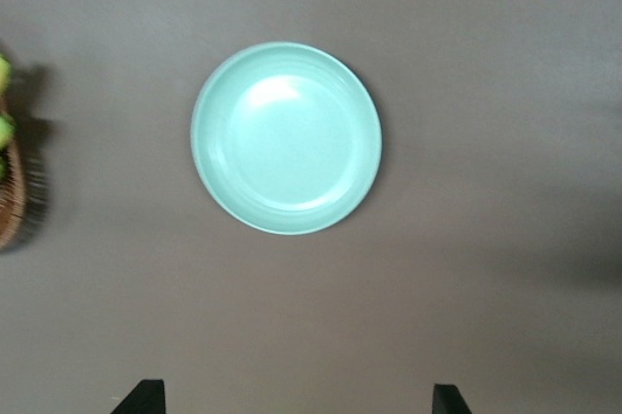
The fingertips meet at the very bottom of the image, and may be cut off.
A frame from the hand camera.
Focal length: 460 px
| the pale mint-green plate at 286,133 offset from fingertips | 4 cm to the left, then 15 cm up, then 34 cm forward |
